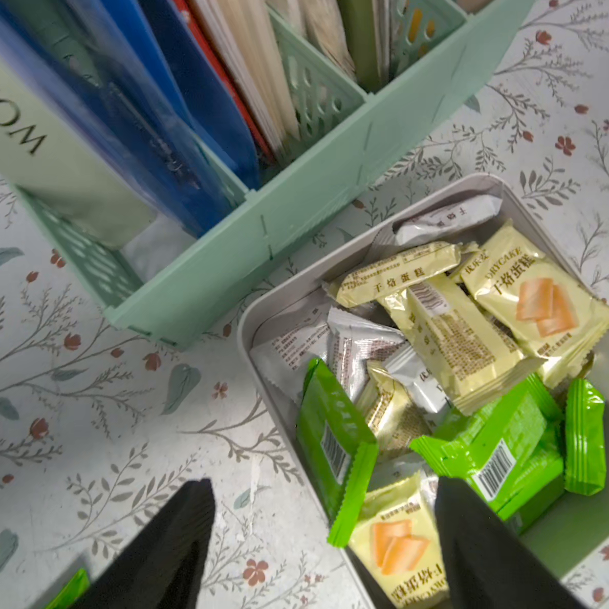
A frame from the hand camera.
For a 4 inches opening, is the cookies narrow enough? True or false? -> true
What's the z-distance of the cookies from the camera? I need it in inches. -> 7.0 inches
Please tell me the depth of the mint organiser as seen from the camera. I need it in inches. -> 8.4 inches
